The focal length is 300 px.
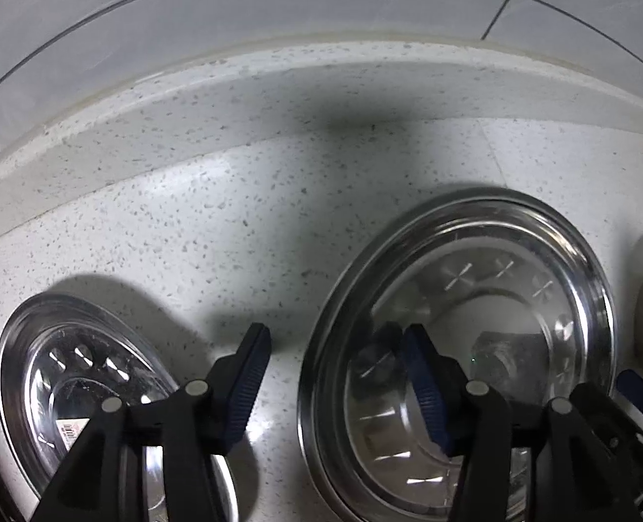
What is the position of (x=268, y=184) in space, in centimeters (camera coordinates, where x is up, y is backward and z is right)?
(4.4, -17.3, -3.2)

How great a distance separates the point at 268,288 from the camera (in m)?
0.163

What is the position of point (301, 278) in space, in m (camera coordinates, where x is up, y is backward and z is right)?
(-0.009, -0.164, -0.011)

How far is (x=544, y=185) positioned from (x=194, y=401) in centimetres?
25.4

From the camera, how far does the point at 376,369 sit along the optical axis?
0.140 m

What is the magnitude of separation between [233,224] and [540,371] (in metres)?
0.218

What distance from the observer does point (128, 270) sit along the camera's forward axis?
0.525 feet

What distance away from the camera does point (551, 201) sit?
0.181 m

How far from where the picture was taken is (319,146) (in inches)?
6.94

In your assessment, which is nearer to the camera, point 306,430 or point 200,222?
point 306,430

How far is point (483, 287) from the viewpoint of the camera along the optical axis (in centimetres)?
15.4

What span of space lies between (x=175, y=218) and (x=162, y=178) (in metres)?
0.030

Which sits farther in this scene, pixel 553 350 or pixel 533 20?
pixel 553 350

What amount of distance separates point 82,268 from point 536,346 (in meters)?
0.305

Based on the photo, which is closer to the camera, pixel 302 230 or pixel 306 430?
pixel 306 430

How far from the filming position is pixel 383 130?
0.590 feet

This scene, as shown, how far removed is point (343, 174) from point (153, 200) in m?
0.121

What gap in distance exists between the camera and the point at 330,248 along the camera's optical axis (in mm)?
167

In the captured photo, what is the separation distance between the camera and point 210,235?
6.57 inches

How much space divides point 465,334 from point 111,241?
0.734 ft

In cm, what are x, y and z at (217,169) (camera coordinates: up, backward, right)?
(5.5, -17.3, -6.5)
